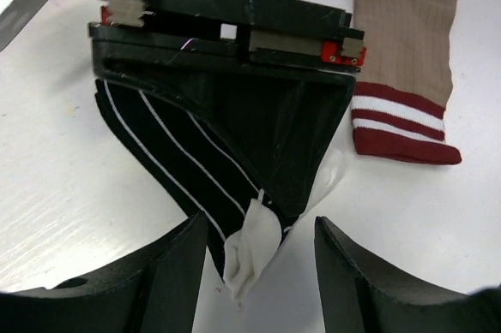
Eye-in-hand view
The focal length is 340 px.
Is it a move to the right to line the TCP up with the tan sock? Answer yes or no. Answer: yes
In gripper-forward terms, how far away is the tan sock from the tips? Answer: 19.1 centimeters
